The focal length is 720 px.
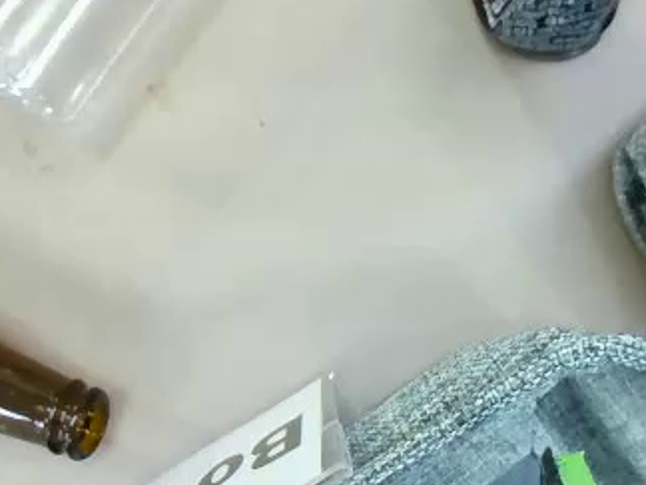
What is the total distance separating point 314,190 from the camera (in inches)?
10.15

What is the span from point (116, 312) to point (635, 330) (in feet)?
0.61

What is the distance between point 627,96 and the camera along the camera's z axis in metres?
0.25

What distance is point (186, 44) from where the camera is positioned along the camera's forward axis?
27.6 cm

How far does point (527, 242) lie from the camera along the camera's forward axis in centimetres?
24.5

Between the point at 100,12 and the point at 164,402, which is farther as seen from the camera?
the point at 100,12

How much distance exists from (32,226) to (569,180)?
8.04 inches

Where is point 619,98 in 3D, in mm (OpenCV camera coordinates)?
(109, -54, 249)

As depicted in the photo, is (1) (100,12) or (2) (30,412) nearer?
(2) (30,412)

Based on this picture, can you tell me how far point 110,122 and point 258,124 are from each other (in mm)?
60

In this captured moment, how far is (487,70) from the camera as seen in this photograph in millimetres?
257

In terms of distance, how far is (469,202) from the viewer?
25.0 centimetres

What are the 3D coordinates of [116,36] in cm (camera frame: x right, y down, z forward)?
(-8.4, -8.5, 28.1)

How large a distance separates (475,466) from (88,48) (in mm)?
220

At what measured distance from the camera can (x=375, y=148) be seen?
0.26 m

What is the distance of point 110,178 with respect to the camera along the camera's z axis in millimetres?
270

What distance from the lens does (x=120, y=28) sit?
11.07 inches

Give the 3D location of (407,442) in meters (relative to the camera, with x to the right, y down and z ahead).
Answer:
(0.020, 0.047, 0.165)

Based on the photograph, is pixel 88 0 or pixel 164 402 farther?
pixel 88 0

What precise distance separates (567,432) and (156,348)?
0.15 meters

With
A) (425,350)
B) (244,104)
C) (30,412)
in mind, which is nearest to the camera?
(30,412)

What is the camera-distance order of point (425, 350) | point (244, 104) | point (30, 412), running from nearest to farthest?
1. point (30, 412)
2. point (425, 350)
3. point (244, 104)

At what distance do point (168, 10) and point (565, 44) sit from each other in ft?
0.51
